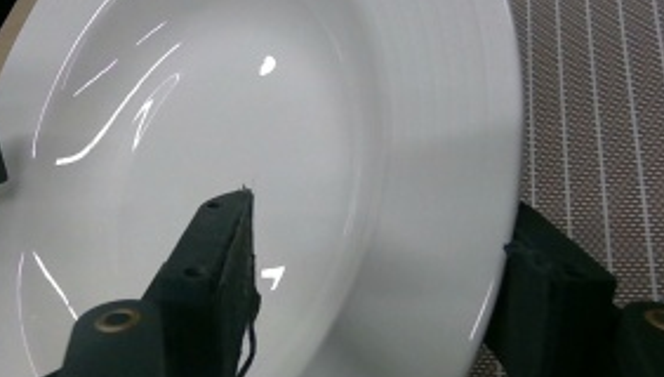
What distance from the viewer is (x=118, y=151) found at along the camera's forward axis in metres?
0.191

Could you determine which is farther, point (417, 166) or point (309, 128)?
point (309, 128)

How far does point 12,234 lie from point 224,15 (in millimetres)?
114

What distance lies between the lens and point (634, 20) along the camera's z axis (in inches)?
8.81

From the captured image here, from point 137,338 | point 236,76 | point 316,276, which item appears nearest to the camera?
point 137,338

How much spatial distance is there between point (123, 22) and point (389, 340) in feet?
0.517

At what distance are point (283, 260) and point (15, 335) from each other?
0.364 feet

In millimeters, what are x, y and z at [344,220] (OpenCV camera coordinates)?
(3, 7, 113)

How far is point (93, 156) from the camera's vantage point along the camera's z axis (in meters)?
0.192

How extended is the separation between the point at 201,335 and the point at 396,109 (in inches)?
1.97

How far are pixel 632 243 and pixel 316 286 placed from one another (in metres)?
0.131

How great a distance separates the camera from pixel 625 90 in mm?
211

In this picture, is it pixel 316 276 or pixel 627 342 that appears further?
pixel 316 276

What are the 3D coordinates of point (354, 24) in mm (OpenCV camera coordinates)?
(5, -34, 106)

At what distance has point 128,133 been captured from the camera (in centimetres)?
19.1

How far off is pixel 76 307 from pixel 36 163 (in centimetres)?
5.9

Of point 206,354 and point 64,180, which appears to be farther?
point 64,180

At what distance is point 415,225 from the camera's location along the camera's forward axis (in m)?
0.084

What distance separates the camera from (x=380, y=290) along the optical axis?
0.085 metres

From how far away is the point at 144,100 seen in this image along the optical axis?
0.188m

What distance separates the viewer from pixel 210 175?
0.541 ft

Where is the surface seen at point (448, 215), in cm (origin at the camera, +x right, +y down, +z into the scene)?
(1.8, 0.4, 8.2)

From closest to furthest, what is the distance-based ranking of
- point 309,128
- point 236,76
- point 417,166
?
point 417,166 → point 309,128 → point 236,76
